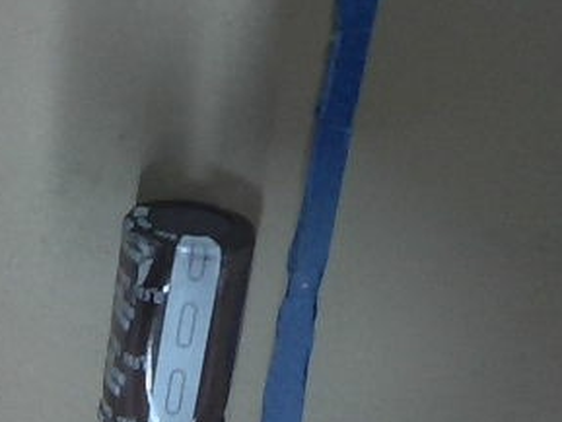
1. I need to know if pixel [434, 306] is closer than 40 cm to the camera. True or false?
true
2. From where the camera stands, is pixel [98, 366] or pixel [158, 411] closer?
Of pixel [98, 366] and pixel [158, 411], nearest the camera position is pixel [158, 411].
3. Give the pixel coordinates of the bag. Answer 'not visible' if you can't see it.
not visible
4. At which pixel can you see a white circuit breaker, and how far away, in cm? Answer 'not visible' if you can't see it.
not visible
